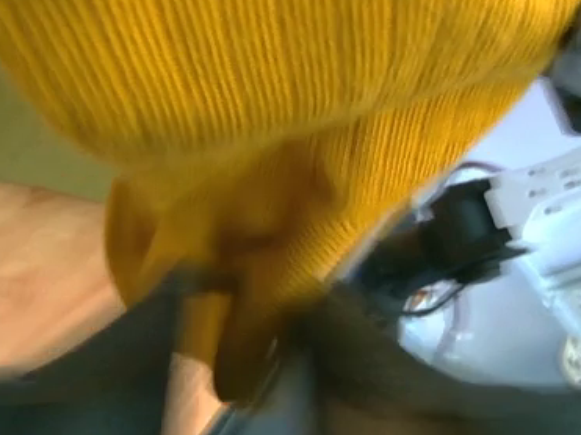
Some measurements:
How far away does the mustard sock at <252, 36> sit from the point where this was shot?
Options: 45 millimetres | 72 millimetres
72 millimetres
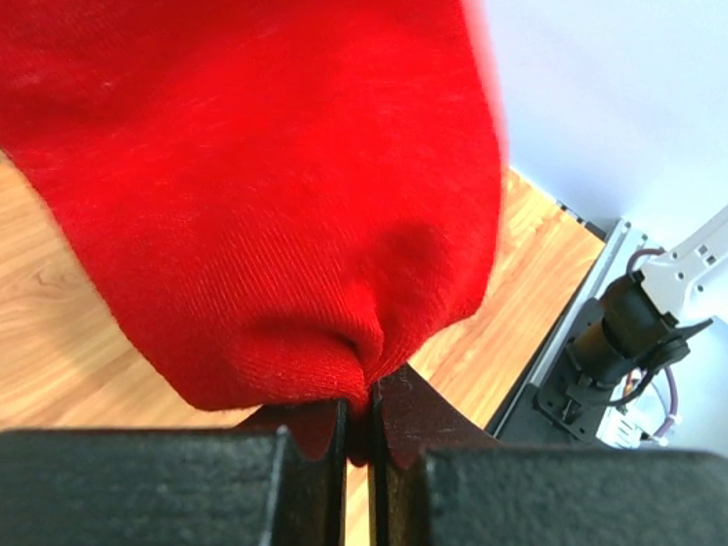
How far away does the point at <551, 127> sit from the point where this was shot?
Options: 802 millimetres | 403 millimetres
802 millimetres
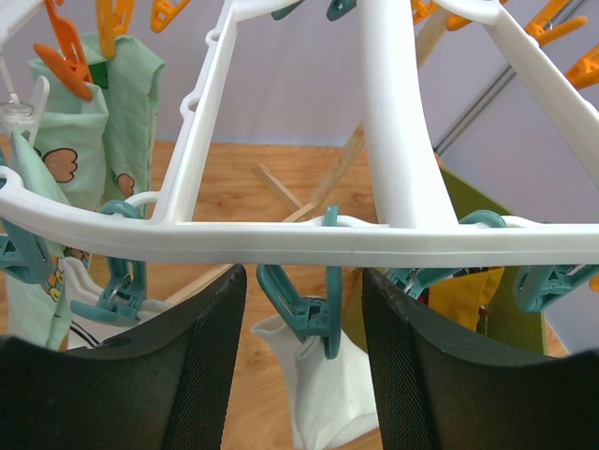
How far away does the teal clip at <309, 315> sit from the point where this was shot?
Options: 149 millimetres | 31 millimetres | 68 millimetres | 327 millimetres
149 millimetres
